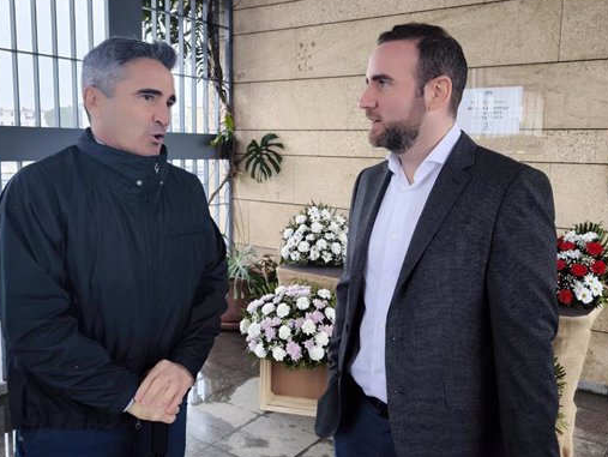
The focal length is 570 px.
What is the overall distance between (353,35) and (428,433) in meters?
4.46

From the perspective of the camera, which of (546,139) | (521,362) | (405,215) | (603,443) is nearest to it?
(521,362)

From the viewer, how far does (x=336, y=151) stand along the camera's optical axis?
5513mm

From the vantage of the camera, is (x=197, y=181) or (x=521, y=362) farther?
(x=197, y=181)

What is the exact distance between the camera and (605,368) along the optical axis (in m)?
4.33

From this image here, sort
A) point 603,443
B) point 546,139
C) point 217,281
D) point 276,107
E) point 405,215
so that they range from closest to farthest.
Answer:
point 405,215, point 217,281, point 603,443, point 546,139, point 276,107

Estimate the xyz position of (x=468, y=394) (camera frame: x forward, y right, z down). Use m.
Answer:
(1.43, 0.41, 0.41)

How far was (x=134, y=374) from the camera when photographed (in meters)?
1.67

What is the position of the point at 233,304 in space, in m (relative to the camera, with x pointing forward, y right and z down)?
(5.60, -0.69, 0.74)

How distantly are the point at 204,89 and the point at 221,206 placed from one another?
4.26ft

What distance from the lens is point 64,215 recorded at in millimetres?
1614

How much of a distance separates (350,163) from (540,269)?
4.16 m

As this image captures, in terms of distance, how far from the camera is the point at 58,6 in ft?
15.3

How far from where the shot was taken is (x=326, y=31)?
5422 mm

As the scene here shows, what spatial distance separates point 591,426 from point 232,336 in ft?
10.2

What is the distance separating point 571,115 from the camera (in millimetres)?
4252

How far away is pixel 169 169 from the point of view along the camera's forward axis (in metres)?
1.93

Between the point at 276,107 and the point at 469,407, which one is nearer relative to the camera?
the point at 469,407

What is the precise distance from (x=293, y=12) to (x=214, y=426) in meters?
3.97

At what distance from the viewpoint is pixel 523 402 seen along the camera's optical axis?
1.33 meters

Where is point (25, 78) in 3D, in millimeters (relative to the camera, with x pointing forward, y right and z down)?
(4484, -2198, -1185)

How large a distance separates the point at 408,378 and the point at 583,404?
11.0 ft

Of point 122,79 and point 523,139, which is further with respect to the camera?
point 523,139
